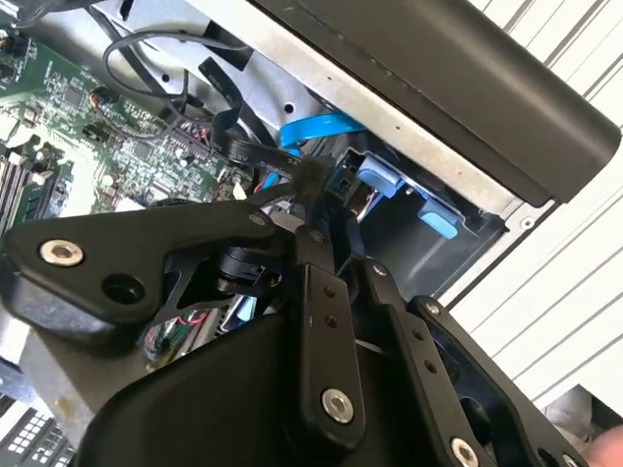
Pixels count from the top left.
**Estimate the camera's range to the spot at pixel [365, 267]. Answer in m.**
It's about 0.124 metres away.

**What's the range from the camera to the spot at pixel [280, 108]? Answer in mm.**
203 millimetres.

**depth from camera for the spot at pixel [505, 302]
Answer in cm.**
35.4 centimetres from the camera.

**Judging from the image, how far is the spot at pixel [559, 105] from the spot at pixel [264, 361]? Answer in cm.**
Approximately 12.6 centimetres.

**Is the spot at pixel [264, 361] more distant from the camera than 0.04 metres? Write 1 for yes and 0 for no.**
1

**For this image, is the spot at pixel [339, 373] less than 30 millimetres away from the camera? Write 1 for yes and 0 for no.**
0

